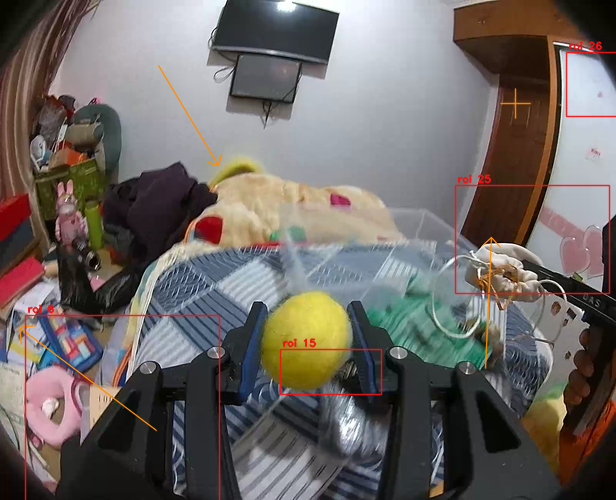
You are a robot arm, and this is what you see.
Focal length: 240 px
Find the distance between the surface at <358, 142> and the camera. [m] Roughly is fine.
Approximately 1.6 metres.
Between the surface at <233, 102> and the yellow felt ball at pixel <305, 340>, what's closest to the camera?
The yellow felt ball at pixel <305, 340> is nearer the lens.
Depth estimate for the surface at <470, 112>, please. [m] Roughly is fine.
It's about 1.6 metres away.
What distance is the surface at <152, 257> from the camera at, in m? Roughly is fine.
0.5 metres from the camera.
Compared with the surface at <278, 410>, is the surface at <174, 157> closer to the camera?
No.
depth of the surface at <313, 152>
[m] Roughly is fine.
The surface at <313, 152> sits about 1.5 metres away.
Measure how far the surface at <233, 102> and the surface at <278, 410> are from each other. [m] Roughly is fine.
Looks like 1.6 metres.
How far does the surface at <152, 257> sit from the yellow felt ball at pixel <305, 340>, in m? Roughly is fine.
Best guess: 0.6 metres.
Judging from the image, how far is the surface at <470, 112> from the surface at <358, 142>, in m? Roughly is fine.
About 1.3 metres apart.
